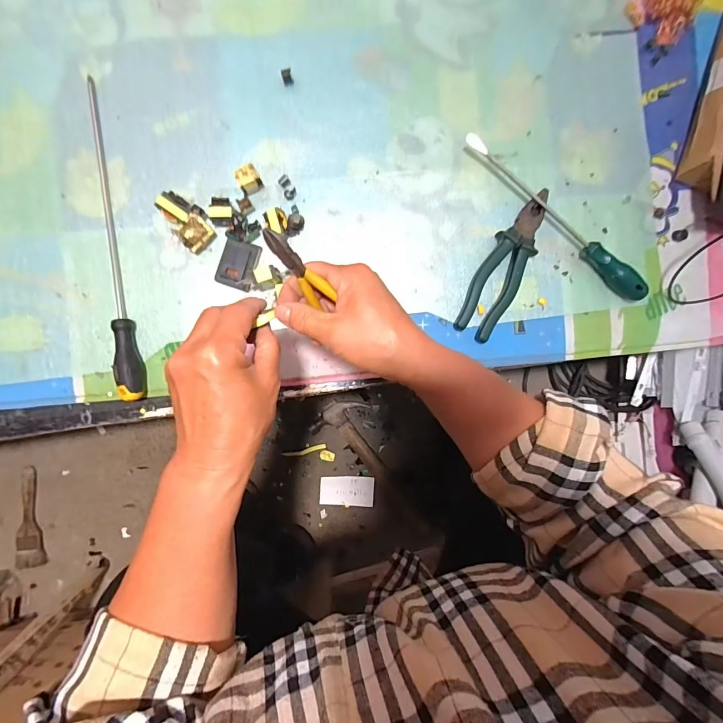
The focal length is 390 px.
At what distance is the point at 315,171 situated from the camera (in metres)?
0.48

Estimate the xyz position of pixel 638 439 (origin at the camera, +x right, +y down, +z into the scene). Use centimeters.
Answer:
(55.6, 15.6, 78.1)

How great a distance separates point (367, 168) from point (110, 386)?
413 mm

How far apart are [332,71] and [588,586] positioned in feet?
1.92

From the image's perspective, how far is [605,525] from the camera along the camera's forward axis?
0.870 feet

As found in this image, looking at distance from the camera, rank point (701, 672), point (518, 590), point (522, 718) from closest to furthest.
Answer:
1. point (701, 672)
2. point (522, 718)
3. point (518, 590)

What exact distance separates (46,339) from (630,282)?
0.72 m

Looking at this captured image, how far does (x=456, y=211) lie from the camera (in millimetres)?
486

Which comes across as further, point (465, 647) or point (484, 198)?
point (484, 198)

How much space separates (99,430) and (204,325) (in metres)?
0.65

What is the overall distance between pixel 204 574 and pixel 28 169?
52.7 cm

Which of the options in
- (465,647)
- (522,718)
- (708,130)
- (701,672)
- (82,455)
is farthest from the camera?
(82,455)

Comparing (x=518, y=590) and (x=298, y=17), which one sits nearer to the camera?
(x=518, y=590)

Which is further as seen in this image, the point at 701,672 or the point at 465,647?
the point at 465,647

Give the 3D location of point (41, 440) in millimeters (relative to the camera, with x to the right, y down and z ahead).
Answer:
(-626, 154, 762)

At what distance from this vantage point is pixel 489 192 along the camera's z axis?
488 mm

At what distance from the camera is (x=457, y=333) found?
48.7 centimetres

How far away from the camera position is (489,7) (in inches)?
19.35

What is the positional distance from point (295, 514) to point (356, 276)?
62.4 centimetres

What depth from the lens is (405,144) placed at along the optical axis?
0.48 metres

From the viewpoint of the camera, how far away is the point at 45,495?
761 mm

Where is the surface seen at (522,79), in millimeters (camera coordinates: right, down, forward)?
(204, -357, 493)

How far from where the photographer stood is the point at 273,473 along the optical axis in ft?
2.54
